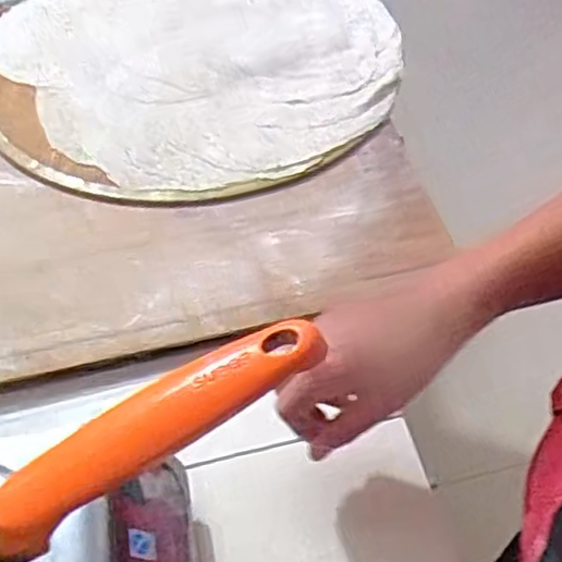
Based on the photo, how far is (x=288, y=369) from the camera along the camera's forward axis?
32.8 cm

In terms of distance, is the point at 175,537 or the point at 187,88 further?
the point at 187,88

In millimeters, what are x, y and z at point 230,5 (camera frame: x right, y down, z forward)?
(-56, -307, 832)

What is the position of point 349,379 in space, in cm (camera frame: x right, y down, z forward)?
(4.1, 6.0, 45.3)

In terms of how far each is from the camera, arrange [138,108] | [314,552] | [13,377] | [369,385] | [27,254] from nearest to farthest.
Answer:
1. [369,385]
2. [314,552]
3. [13,377]
4. [27,254]
5. [138,108]

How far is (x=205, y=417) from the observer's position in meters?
0.322

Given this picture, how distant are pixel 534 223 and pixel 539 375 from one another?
0.942 meters

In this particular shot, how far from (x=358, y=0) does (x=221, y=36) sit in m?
0.191

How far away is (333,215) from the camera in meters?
0.673

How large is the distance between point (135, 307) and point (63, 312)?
0.060 meters

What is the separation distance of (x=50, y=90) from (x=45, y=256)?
0.727 ft

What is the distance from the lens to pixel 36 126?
2.459 ft

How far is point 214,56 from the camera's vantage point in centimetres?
77.0

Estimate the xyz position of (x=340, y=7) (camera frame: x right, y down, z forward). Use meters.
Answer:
(0.069, -0.318, 0.862)

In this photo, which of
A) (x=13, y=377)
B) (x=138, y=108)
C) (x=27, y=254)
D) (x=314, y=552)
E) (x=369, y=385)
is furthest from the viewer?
(x=138, y=108)

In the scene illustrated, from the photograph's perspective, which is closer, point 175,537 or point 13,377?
point 175,537

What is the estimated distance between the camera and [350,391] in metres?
0.462

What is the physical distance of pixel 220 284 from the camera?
0.629 metres

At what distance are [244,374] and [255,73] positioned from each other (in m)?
0.508

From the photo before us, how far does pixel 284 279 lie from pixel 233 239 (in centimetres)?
6.5

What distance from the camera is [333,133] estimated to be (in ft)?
2.371

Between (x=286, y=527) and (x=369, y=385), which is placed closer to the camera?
(x=369, y=385)

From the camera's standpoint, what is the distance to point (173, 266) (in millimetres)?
648
